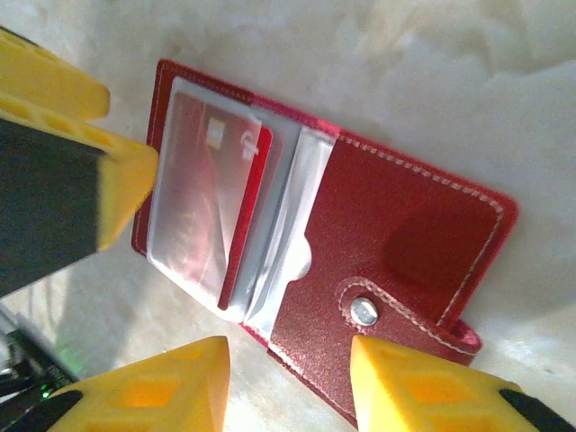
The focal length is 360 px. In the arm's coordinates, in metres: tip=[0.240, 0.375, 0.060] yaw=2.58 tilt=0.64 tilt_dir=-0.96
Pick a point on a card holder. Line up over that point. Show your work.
Card holder: at (396, 225)
Going straight down, the gripper lands at: (356, 297)
Offset right in the image ≈ 0.013 m
Offset up in the image ≈ 0.028 m
Image right, in the arm's axes = (cos(yaw), sin(yaw)) = (cos(2.58), sin(2.58)) = (-0.846, 0.533)
Image up, in the arm's axes = (-sin(yaw), cos(yaw)) = (-0.533, -0.846)
Move = offset right · image right + offset up · image up = 0.013 · (-0.846, 0.533) + 0.028 · (-0.533, -0.846) = (-0.026, -0.017) m
Goal = tip + move = (0.240, 0.375) + (-0.026, -0.017) = (0.214, 0.358) m
Distance to move = √((-0.026)² + (-0.017)²) = 0.031 m
Already lined up (within 0.02 m)? 0.031 ≥ 0.02, so no
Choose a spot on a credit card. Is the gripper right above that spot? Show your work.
Credit card: at (217, 189)
Going straight down, the gripper lands at: (356, 297)
Offset right in the image ≈ -0.061 m
Offset up in the image ≈ 0.036 m
Image right, in the arm's axes = (cos(yaw), sin(yaw)) = (cos(2.58), sin(2.58)) = (-0.846, 0.533)
Image up, in the arm's axes = (-sin(yaw), cos(yaw)) = (-0.533, -0.846)
Move = offset right · image right + offset up · image up = -0.061 · (-0.846, 0.533) + 0.036 · (-0.533, -0.846) = (0.032, -0.063) m
Goal = tip + move = (0.240, 0.375) + (0.032, -0.063) = (0.272, 0.312) m
Distance to move = √(0.032² + (-0.063)²) = 0.071 m
Lined up (within 0.02 m)? 0.071 ≥ 0.02, so no
